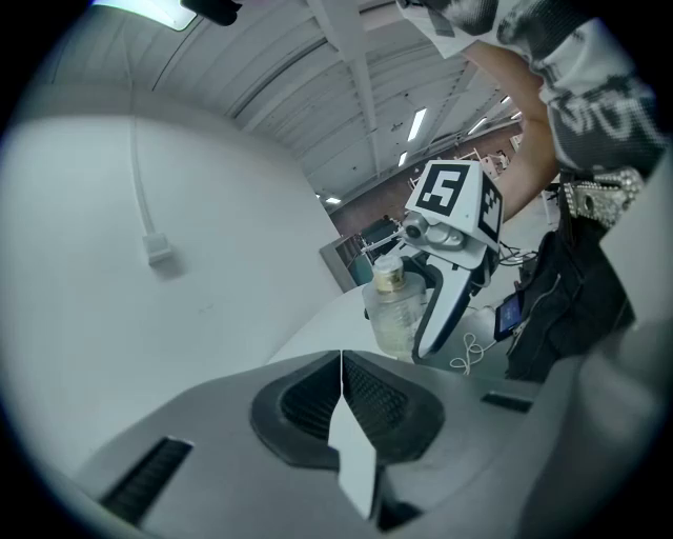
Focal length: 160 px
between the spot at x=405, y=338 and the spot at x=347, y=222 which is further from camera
Farther: the spot at x=347, y=222
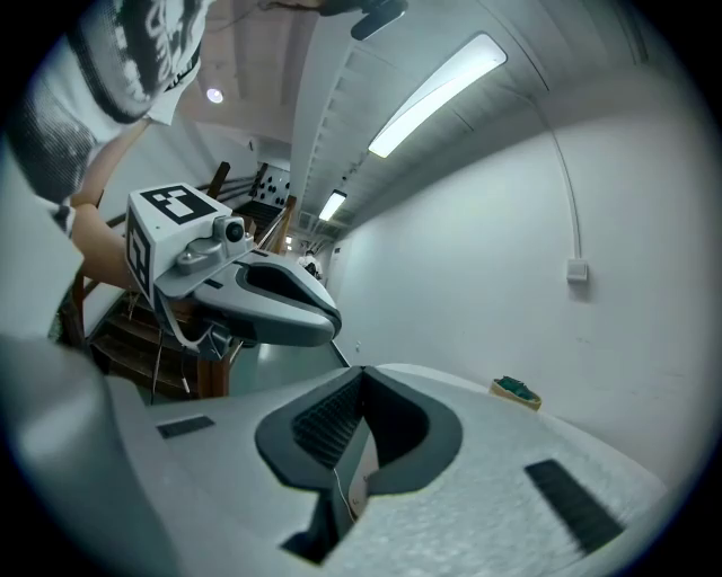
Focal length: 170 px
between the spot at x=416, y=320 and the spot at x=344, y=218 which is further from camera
Farther: the spot at x=344, y=218
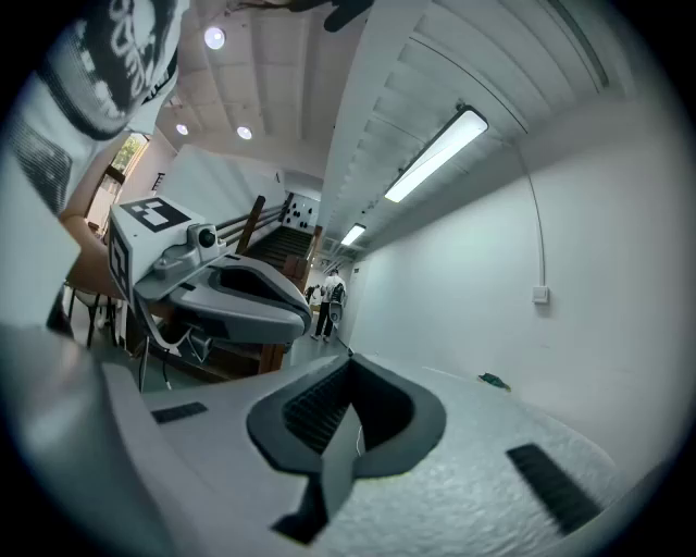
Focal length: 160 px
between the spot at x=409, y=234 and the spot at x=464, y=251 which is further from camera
Farther: the spot at x=409, y=234
